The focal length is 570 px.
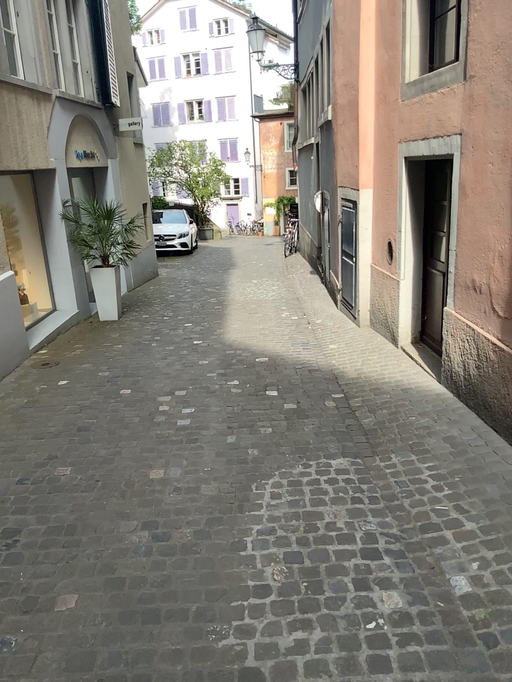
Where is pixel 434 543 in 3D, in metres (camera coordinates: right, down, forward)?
(0.79, 0.92, 2.48)

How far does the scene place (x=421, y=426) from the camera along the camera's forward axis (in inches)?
141

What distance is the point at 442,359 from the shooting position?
415 centimetres

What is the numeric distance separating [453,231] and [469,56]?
105 centimetres

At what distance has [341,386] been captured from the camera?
448cm

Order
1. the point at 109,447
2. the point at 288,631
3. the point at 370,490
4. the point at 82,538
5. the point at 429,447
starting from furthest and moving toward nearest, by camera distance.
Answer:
the point at 109,447
the point at 429,447
the point at 370,490
the point at 82,538
the point at 288,631

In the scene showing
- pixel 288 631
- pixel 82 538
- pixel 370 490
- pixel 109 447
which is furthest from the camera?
pixel 109 447

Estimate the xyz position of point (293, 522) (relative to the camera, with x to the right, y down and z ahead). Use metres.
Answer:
(0.18, 0.90, 2.70)

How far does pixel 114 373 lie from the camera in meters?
5.00

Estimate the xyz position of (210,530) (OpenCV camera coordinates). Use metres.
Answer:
(-0.21, 0.92, 2.66)

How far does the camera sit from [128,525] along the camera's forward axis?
2.71 meters

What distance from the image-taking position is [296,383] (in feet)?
15.1

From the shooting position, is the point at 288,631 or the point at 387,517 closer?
the point at 288,631

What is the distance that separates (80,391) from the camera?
14.9ft

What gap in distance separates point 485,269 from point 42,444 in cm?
295

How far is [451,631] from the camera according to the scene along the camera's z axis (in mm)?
2012

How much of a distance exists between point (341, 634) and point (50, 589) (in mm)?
1172

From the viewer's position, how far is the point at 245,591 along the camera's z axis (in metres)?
2.25

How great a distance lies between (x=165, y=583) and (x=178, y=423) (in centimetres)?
164

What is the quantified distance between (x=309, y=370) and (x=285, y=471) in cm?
181

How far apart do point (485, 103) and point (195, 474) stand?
2658 millimetres

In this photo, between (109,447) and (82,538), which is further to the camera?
(109,447)

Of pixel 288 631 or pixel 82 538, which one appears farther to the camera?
pixel 82 538
